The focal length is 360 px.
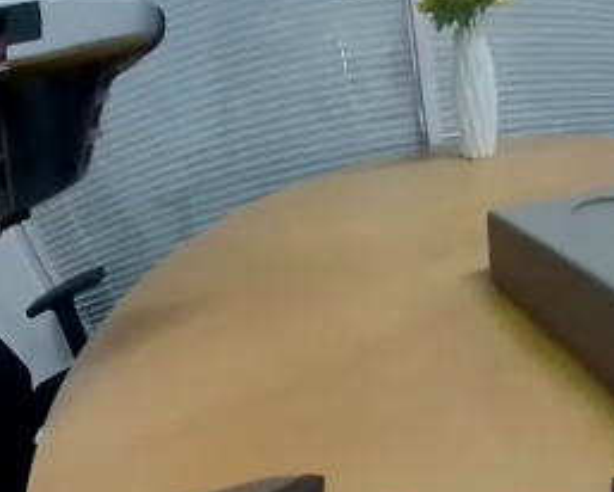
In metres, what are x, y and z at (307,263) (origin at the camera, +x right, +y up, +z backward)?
(0.000, -0.015, -0.320)

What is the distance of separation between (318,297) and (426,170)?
0.365 meters

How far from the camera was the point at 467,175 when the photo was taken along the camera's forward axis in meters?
0.454

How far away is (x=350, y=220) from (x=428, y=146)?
0.465 metres

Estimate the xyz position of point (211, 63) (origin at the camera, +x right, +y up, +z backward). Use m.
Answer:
(-0.209, 0.366, -0.760)

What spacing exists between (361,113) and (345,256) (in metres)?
0.548

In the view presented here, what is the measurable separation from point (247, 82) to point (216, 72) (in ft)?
0.220

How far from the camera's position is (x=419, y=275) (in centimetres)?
23.8

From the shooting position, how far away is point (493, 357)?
0.143 metres

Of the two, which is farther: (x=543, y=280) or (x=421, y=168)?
(x=421, y=168)

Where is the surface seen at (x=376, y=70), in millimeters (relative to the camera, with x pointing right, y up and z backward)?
(121, 366, -732)

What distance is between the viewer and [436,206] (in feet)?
1.194

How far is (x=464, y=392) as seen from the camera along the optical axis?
0.430 ft

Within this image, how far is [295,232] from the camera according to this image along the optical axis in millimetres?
418

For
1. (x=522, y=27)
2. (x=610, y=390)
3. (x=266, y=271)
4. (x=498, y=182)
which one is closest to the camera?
(x=610, y=390)

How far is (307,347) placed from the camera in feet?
0.667

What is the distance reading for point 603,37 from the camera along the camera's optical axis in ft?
2.005

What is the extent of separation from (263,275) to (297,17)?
0.616 metres

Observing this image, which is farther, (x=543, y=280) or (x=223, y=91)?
(x=223, y=91)

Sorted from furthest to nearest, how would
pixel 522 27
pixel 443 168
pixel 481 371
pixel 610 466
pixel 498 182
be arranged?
1. pixel 522 27
2. pixel 443 168
3. pixel 498 182
4. pixel 481 371
5. pixel 610 466

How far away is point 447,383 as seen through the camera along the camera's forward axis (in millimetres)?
140

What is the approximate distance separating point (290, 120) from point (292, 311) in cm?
61.6

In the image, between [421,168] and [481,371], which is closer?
[481,371]
